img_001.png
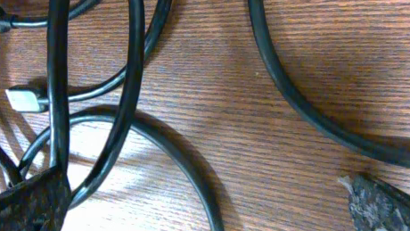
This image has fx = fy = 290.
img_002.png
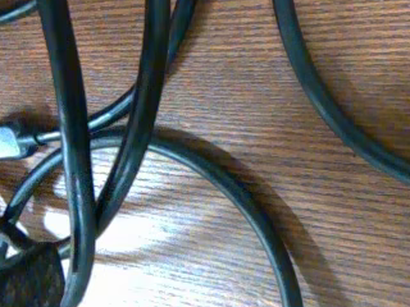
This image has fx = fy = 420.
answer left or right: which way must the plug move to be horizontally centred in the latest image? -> Right.
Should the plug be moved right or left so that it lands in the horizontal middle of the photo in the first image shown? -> Right.
